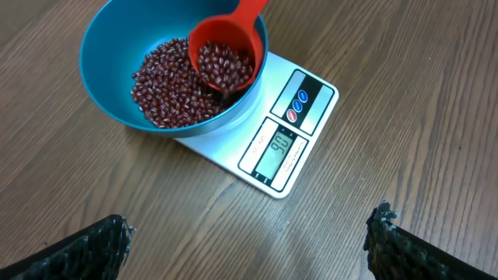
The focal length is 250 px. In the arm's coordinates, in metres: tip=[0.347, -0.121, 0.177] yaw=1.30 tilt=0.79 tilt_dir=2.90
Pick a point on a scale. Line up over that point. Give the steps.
Scale: pixel (284, 147)
Going straight down, the gripper lands at: (255, 229)
Gap right in the picture ≈ 0.033 m
Gap up in the picture ≈ 0.086 m
Picture right, in the arm's axes = (cos(yaw), sin(yaw)) = (cos(1.30), sin(1.30)) = (0.267, 0.964)
Picture up, in the arm's axes = (-sin(yaw), cos(yaw)) = (-0.964, 0.267)
Move = gap right × picture right + gap up × picture up = 0.033 × (0.267, 0.964) + 0.086 × (-0.964, 0.267) = (-0.074, 0.055) m
New position = tip + move = (0.347, -0.121) + (-0.074, 0.055) = (0.273, -0.066) m
Distance to move = √((-0.074)² + 0.055²) = 0.092 m
Already lined up (within 0.02 m)? 0.092 ≥ 0.02, so no
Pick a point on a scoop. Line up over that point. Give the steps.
Scoop: pixel (225, 57)
Going straight down, the gripper lands at: (255, 229)
Gap right in the picture ≈ -0.025 m
Gap up in the picture ≈ 0.146 m
Picture right, in the arm's axes = (cos(yaw), sin(yaw)) = (cos(1.30), sin(1.30)) = (0.267, 0.964)
Picture up, in the arm's axes = (-sin(yaw), cos(yaw)) = (-0.964, 0.267)
Move = gap right × picture right + gap up × picture up = -0.025 × (0.267, 0.964) + 0.146 × (-0.964, 0.267) = (-0.147, 0.015) m
New position = tip + move = (0.347, -0.121) + (-0.147, 0.015) = (0.200, -0.106) m
Distance to move = √((-0.147)² + 0.015²) = 0.148 m
Already lined up (within 0.02 m)? 0.148 ≥ 0.02, so no
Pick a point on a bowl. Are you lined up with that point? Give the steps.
Bowl: pixel (105, 74)
Going straight down, the gripper lands at: (255, 229)
Gap right in the picture ≈ -0.144 m
Gap up in the picture ≈ 0.142 m
Picture right, in the arm's axes = (cos(yaw), sin(yaw)) = (cos(1.30), sin(1.30)) = (0.267, 0.964)
Picture up, in the arm's axes = (-sin(yaw), cos(yaw)) = (-0.964, 0.267)
Move = gap right × picture right + gap up × picture up = -0.144 × (0.267, 0.964) + 0.142 × (-0.964, 0.267) = (-0.175, -0.101) m
New position = tip + move = (0.347, -0.121) + (-0.175, -0.101) = (0.172, -0.222) m
Distance to move = √((-0.175)² + (-0.101)²) = 0.202 m
Lined up (within 0.02 m)? 0.202 ≥ 0.02, so no
